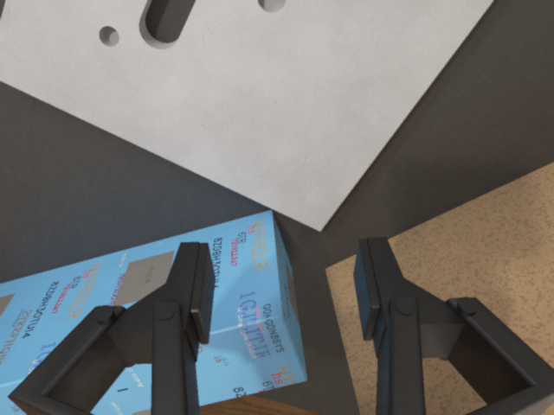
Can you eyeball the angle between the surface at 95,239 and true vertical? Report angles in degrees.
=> 90 deg.
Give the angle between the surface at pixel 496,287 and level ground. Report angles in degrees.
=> 90 deg.
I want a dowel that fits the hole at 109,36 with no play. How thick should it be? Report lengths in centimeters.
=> 0.9 cm.
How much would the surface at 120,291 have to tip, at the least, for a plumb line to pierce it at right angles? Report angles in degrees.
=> 90 deg.
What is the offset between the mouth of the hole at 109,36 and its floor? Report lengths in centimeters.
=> 0.8 cm.
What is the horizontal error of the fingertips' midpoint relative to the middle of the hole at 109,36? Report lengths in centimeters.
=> 8.4 cm.
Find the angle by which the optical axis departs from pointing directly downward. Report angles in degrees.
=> 31 deg.
